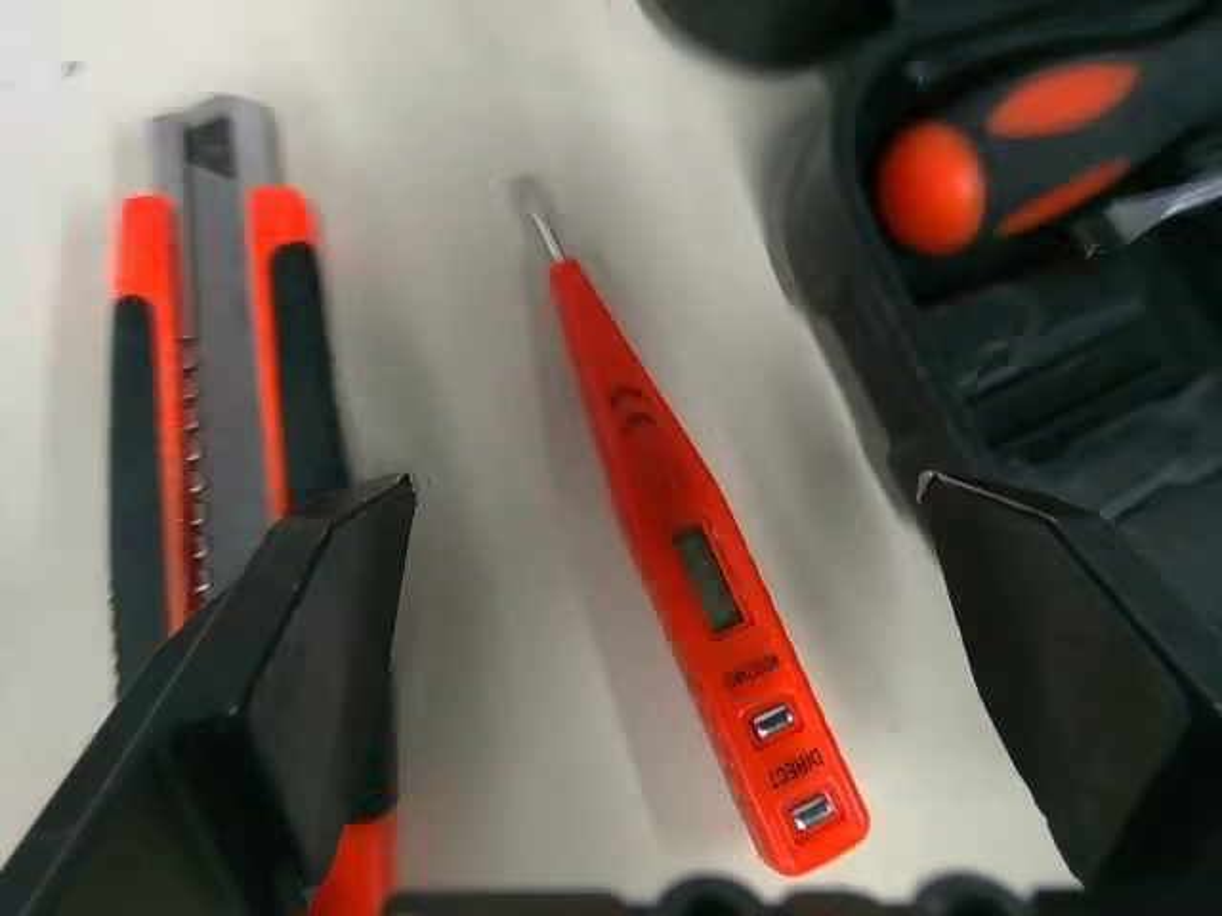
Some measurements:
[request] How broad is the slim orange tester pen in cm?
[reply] 1.7
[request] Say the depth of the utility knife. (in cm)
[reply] 11.3
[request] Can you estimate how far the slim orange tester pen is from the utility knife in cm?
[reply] 7.6
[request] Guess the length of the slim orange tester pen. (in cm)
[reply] 11.4
